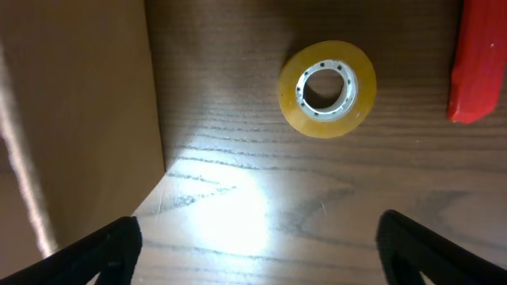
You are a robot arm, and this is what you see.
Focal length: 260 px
Width across the yellow tape roll, please. Answer in a sentence.
For the yellow tape roll, the width is 54 millimeters.
